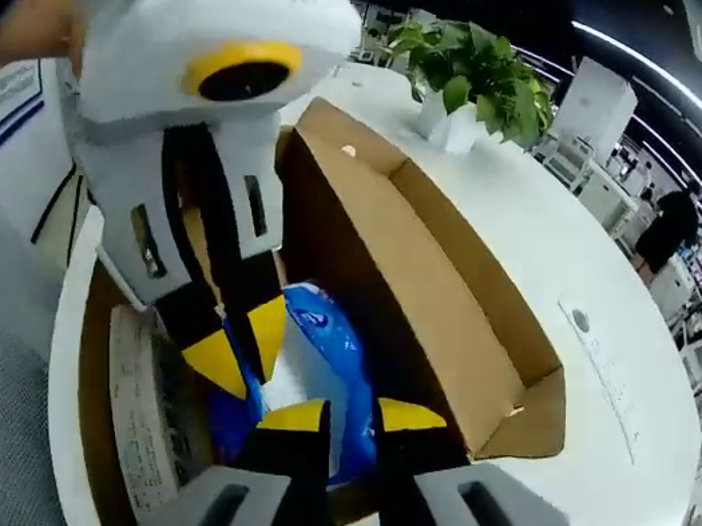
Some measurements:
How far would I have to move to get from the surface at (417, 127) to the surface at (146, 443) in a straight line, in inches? They're about 27.4 inches apart.
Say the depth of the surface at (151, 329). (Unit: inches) That's 4.6 inches.
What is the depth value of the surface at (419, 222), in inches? 11.6 inches from the camera.
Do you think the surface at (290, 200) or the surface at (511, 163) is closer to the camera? The surface at (290, 200) is nearer.
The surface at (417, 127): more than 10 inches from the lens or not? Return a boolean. True
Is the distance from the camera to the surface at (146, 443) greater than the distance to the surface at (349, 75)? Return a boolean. False
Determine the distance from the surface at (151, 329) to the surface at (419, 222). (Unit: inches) Somewhere around 10.3 inches.
